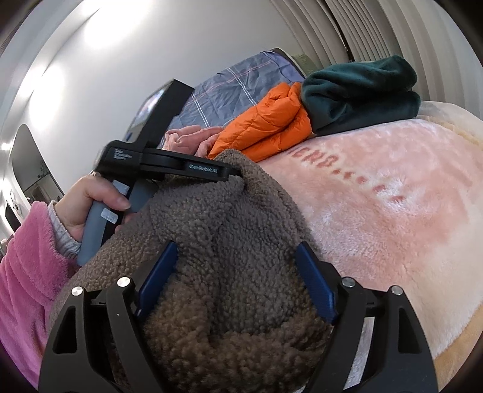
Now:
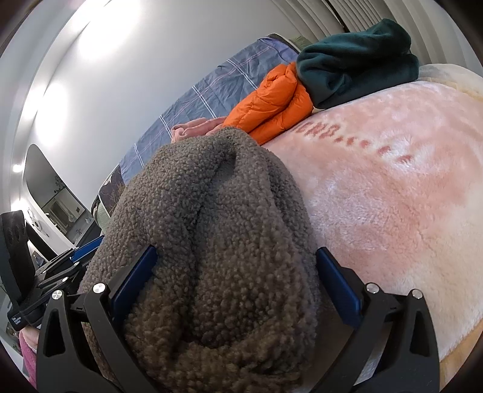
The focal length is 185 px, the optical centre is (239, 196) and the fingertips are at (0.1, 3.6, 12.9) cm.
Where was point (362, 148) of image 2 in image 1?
[358, 184]
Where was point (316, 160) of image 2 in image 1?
[312, 189]
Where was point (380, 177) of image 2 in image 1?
[373, 213]
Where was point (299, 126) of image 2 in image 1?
[295, 150]
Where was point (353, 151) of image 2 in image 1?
[349, 186]
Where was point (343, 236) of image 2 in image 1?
[335, 265]
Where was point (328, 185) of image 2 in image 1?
[323, 216]
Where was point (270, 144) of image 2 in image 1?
[264, 164]
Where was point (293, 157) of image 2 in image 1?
[288, 183]
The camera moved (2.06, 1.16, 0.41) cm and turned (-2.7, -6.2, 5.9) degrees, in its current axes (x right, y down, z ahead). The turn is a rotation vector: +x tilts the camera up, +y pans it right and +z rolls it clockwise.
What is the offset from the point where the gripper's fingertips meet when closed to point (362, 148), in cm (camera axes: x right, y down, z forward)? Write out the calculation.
Same point in image 1: (358, 184)
Lens distortion: too large to triangulate
Depth ≈ 14.2 cm
Right of the camera ≈ 11.6 cm
Down from the camera ≈ -4.5 cm
From the fingertips = (right, down, depth) − fingertips = (11.6, -4.5, 14.2) − (0.1, 3.6, 12.9) = (11.5, -8.1, 1.3) cm
Would closing now pinch that exact spot? no
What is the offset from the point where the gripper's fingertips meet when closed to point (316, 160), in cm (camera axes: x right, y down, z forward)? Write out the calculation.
Same point in image 1: (312, 189)
Lens distortion: too large to triangulate
Depth ≈ 18.8 cm
Right of the camera ≈ 8.4 cm
Down from the camera ≈ -4.0 cm
From the fingertips = (right, down, depth) − fingertips = (8.4, -4.0, 18.8) − (0.1, 3.6, 12.9) = (8.3, -7.6, 5.9) cm
Would closing now pinch that exact spot? no
